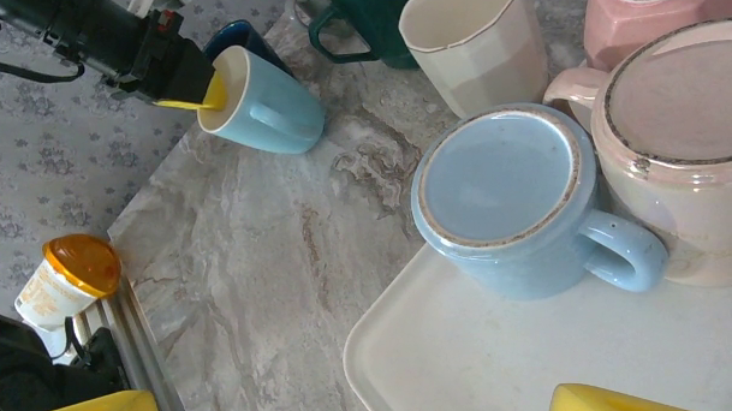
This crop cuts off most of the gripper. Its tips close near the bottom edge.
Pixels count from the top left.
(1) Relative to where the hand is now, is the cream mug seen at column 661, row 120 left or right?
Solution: right
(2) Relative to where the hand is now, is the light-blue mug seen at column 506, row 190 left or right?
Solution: right
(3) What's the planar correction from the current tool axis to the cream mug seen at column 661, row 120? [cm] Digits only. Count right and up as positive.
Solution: [12.8, 3.2]
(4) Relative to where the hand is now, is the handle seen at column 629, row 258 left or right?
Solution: right
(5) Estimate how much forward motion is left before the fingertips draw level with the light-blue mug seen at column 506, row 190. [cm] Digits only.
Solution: 17.0
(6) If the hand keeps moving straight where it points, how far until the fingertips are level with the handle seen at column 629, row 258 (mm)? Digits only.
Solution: 129
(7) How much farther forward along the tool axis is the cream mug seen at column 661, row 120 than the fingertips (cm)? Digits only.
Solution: 12.3
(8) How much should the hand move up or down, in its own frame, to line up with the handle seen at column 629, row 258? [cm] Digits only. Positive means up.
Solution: -3.6
